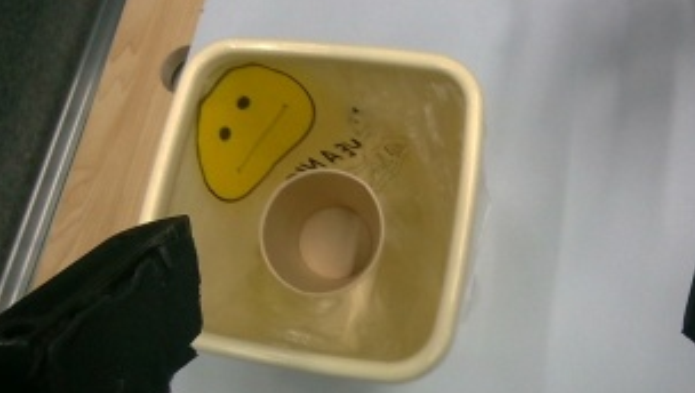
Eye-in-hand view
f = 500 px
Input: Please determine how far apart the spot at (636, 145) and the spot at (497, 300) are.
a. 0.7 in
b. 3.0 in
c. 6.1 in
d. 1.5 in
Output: c
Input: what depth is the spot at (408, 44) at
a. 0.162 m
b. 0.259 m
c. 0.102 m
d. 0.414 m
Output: d
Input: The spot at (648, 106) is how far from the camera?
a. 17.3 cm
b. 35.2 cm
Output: b
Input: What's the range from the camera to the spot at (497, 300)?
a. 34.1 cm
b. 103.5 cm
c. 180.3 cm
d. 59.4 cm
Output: a
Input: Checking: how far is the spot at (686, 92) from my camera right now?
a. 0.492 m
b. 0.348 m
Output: b
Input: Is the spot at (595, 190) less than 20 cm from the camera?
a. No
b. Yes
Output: a
